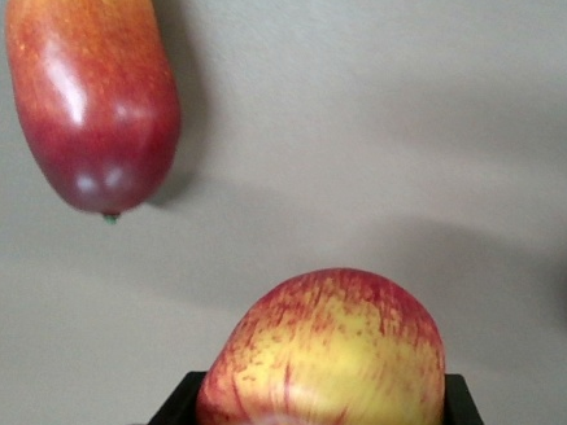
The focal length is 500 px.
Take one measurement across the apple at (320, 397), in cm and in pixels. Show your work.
True span ≈ 6.4 cm
Opposite edges: (199, 397), (443, 397)
Span in the image = 443 - 199 = 244 px
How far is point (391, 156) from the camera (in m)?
0.24
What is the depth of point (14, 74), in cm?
20.3
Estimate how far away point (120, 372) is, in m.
0.30
